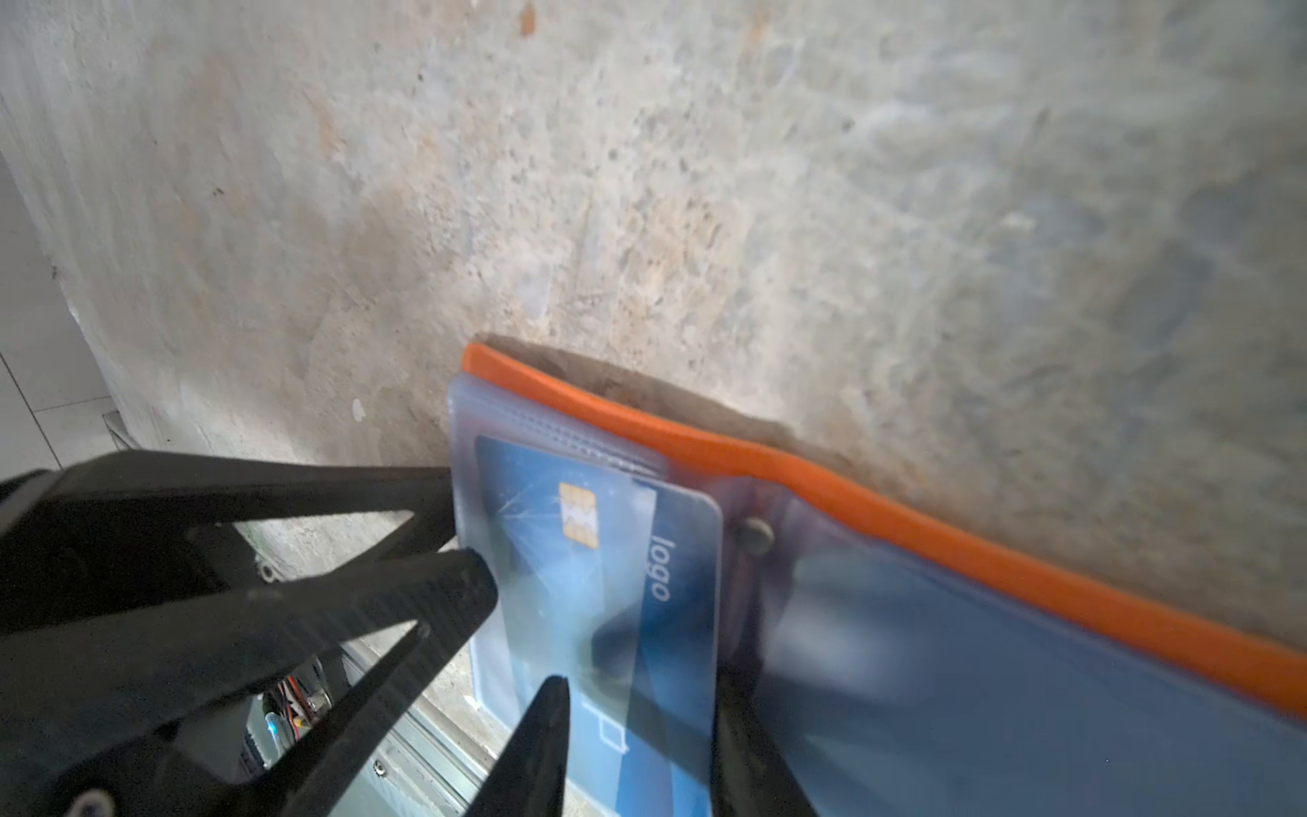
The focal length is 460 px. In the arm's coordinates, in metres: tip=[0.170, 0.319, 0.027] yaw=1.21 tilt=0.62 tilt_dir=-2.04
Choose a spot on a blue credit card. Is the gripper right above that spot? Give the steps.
Blue credit card: pixel (608, 566)
Where the gripper would land: (630, 695)
Gap right in the picture ≈ -0.007 m
Gap up in the picture ≈ 0.027 m
Picture right, in the arm's axes = (cos(yaw), sin(yaw)) = (cos(1.21), sin(1.21)) = (0.353, 0.936)
Picture up, in the arm's axes = (-sin(yaw), cos(yaw)) = (-0.936, 0.353)
Move = gap right · picture right + gap up · picture up = -0.007 · (0.353, 0.936) + 0.027 · (-0.936, 0.353) = (-0.028, 0.003) m
New position = tip + move = (0.170, 0.319) + (-0.028, 0.003) = (0.142, 0.322) m
Length of the move = √((-0.028)² + 0.003²) = 0.028 m
Lined up (within 0.02 m)? 0.028 ≥ 0.02, so no
